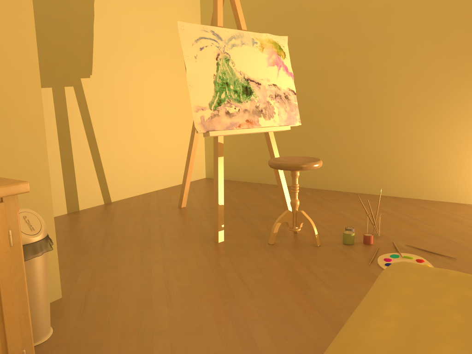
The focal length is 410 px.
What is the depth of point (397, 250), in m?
2.525
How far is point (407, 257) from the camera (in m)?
2.293
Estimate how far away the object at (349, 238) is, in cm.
267.5
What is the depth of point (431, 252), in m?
2.489
